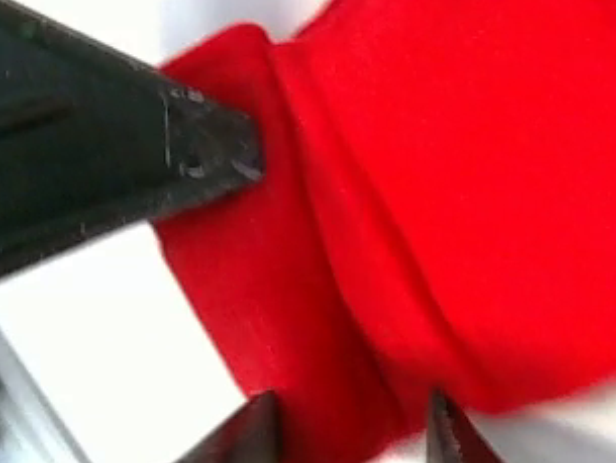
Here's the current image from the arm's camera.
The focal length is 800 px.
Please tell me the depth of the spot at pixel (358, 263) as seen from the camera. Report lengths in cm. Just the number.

14.3

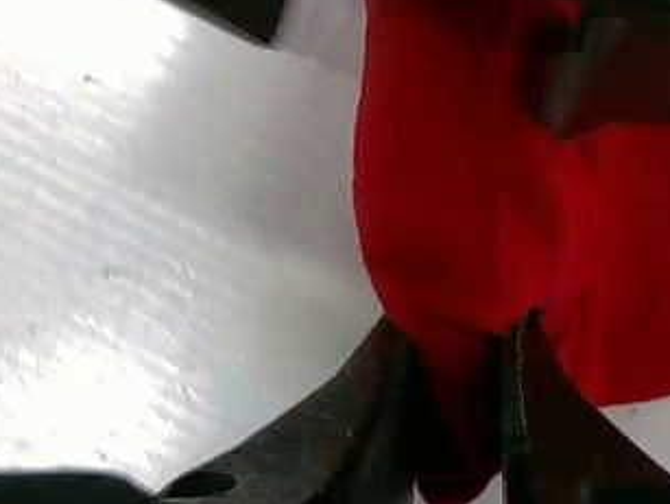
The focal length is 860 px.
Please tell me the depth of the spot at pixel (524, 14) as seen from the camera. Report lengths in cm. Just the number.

12.9

